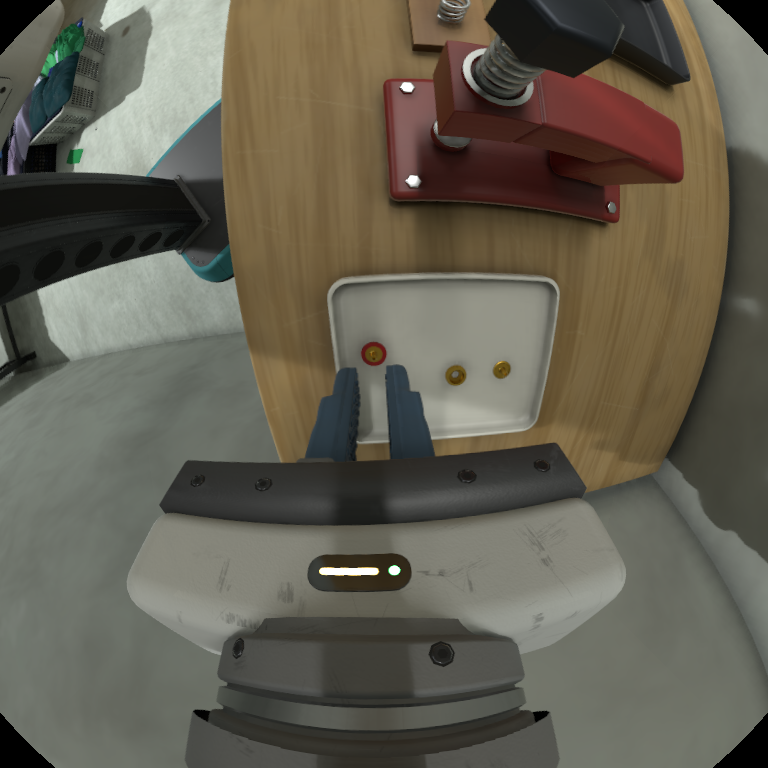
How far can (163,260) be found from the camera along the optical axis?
860 millimetres

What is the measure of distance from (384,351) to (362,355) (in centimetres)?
1.5

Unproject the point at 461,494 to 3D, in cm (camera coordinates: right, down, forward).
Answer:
(1.8, 2.5, 6.5)

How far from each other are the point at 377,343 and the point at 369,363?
0.015 m

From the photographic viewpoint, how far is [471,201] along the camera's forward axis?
149 millimetres

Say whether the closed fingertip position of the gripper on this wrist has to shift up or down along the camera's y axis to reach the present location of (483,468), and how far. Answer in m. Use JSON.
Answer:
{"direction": "down", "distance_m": 0.022}

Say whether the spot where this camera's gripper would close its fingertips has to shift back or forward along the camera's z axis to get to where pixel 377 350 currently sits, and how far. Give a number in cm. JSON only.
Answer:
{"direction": "forward", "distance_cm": 3.3}

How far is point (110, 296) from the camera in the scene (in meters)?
0.896

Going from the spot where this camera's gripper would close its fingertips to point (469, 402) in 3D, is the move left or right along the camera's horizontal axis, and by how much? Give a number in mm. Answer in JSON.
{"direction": "right", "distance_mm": 70}

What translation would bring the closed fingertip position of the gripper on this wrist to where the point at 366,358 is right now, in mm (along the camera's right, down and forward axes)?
(-5, -16, 35)

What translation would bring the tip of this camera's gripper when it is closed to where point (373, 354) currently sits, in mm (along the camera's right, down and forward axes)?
(0, -18, 29)

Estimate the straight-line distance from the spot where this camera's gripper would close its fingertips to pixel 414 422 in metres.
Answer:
0.057

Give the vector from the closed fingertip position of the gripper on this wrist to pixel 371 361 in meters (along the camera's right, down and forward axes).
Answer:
(-0.002, -0.014, 0.037)

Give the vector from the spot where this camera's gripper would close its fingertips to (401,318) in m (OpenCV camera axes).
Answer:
(0.017, -0.041, 0.026)

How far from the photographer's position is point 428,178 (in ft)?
0.454

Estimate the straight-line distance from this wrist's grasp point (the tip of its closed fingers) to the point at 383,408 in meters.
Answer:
0.061

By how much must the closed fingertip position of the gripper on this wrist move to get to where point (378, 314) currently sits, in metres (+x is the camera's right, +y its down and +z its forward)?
(0.003, -0.043, 0.024)

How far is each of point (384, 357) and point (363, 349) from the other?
0.048 ft

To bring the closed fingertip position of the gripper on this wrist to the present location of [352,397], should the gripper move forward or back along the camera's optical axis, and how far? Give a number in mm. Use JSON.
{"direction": "back", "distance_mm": 32}

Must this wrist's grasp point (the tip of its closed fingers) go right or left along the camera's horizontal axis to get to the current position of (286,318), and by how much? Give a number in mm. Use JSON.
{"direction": "left", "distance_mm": 58}
